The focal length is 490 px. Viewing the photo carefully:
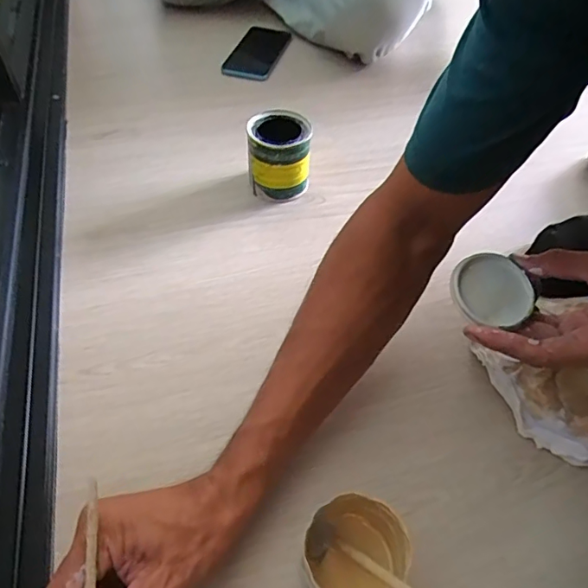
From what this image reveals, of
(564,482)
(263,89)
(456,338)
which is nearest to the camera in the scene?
(564,482)

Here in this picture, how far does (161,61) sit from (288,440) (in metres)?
0.67

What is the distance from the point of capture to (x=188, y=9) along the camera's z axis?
0.86m

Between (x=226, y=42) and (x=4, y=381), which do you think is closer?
(x=4, y=381)

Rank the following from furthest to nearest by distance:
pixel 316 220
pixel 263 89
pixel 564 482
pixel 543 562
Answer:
pixel 263 89 > pixel 316 220 > pixel 564 482 > pixel 543 562

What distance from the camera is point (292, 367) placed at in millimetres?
349

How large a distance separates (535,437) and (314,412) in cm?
19.6

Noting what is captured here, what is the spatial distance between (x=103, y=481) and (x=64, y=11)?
77.1 centimetres

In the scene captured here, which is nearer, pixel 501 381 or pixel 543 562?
pixel 543 562

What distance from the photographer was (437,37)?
0.88 meters

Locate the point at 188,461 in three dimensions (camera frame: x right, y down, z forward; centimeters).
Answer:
(-8.4, 13.3, 38.8)

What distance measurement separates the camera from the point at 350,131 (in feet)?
2.23

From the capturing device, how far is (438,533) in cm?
36.2

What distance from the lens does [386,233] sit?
35.9 cm

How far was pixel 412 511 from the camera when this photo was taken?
1.212 feet

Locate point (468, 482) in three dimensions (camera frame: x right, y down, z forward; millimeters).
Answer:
(137, 148, 385)

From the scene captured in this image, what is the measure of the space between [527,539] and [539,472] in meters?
0.05

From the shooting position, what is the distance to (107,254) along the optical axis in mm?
519

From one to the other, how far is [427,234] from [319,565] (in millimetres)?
244

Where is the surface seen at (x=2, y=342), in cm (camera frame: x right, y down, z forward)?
(-25.4, 4.3, 42.3)

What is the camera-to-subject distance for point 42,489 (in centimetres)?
37.5

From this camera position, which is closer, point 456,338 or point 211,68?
point 456,338

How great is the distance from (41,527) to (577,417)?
0.43 m
